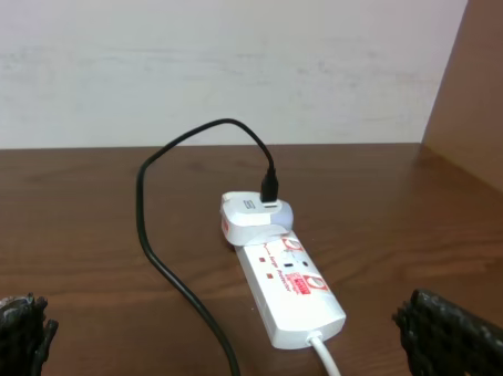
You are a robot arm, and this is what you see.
> How far in the gripper's pointing direction does the white adapter at (250, 217) lie beyond the fingertips?
A. 76.4 cm B. 23.5 cm C. 13.0 cm D. 42.4 cm
B
> Need to know: does aligning with the white adapter at (250, 217) require a leftward move of the jaws?
A. Yes B. No
B
> does the gripper need to shift right to line up with the socket at (290, 284)
A. Yes B. No
A
